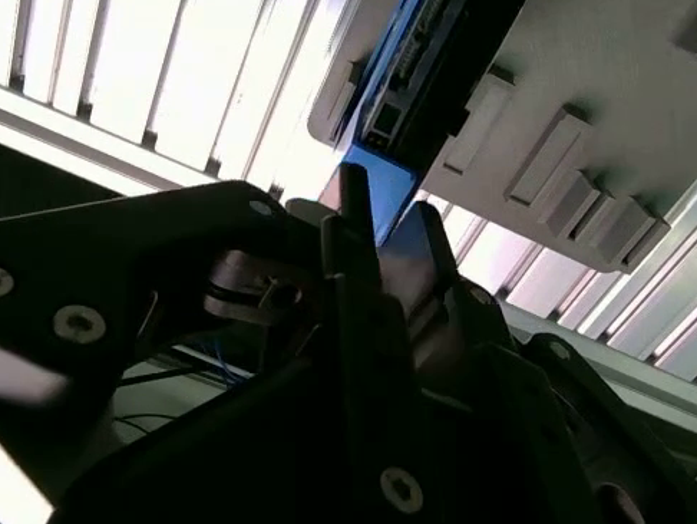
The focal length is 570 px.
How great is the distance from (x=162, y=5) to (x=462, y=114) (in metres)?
0.21

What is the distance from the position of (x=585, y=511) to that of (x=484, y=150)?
25.6 cm

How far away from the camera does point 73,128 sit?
330 mm

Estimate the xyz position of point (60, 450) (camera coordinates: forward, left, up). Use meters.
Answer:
(0.069, 0.035, -0.023)

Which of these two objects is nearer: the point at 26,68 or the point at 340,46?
the point at 340,46

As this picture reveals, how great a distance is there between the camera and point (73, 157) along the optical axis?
1.105ft

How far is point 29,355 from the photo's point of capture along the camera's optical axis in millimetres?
65

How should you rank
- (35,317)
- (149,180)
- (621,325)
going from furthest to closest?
(621,325), (149,180), (35,317)

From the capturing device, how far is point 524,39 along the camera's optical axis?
279 millimetres

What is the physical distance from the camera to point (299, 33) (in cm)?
29.4

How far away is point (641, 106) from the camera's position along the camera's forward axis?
0.962 feet

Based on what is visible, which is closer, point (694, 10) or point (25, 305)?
point (25, 305)

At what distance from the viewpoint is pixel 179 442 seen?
69mm

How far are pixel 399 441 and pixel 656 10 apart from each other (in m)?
0.28

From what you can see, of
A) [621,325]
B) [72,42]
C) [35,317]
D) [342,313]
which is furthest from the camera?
[621,325]

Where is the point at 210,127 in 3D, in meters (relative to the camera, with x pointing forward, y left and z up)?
(0.324, 0.080, 0.078)

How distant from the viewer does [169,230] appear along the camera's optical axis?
3.70 inches

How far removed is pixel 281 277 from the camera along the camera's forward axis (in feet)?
0.37

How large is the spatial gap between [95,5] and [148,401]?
1.27 metres

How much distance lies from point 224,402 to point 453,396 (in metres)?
0.04

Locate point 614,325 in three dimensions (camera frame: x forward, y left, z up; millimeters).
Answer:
(376, -176, -42)

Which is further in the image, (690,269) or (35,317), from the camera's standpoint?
(690,269)

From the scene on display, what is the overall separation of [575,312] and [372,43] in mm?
215
